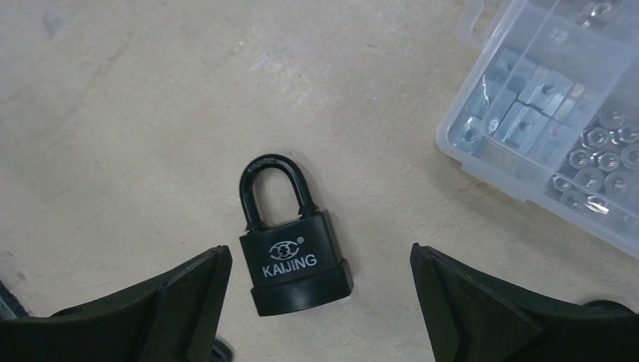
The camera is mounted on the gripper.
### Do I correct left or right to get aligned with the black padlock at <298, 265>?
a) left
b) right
a

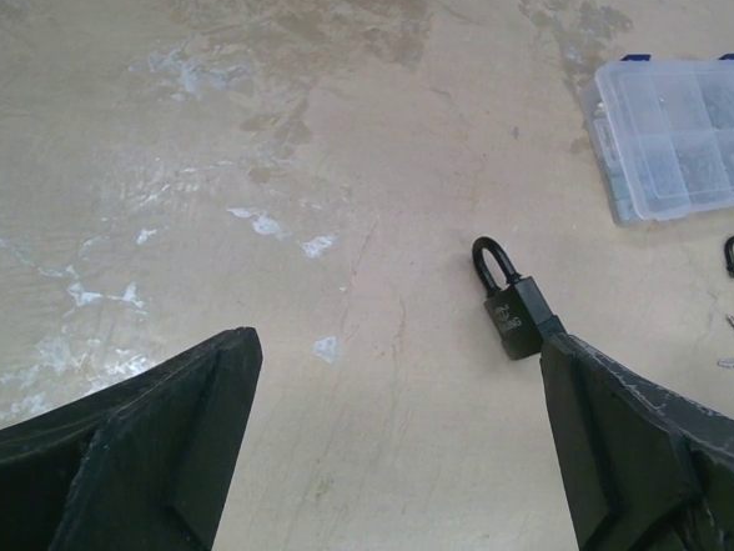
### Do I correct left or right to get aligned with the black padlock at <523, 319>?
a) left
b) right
b

